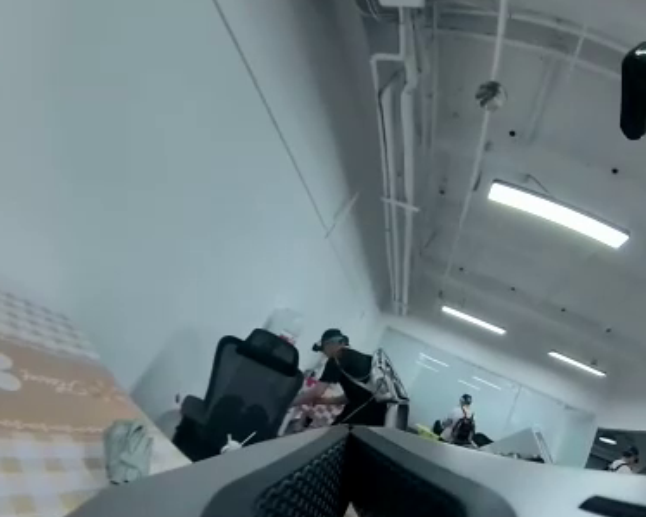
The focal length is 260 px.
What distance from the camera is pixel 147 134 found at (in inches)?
37.59

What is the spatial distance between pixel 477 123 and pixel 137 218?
2.793 meters

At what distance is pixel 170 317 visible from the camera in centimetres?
128.6

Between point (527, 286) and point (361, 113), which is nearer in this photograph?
point (361, 113)

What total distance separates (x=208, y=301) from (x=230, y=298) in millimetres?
184

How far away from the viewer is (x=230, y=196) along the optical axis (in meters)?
1.446

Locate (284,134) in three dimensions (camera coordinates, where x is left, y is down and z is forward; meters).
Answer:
(0.256, -0.804, 1.638)

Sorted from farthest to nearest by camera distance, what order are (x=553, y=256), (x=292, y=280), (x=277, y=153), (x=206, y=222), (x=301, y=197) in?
(x=553, y=256)
(x=292, y=280)
(x=301, y=197)
(x=277, y=153)
(x=206, y=222)

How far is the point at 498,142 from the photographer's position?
7.250ft

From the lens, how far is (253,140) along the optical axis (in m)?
1.448

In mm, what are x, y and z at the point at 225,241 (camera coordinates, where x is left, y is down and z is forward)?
(570, -108, 1506)

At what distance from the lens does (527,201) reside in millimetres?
1669

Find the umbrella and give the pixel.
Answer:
(126, 452)

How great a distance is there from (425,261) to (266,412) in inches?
163.28

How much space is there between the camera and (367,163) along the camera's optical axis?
2.755 m

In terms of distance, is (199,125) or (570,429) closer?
(199,125)

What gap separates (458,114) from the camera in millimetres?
2234

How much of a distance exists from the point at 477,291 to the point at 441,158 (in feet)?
8.321
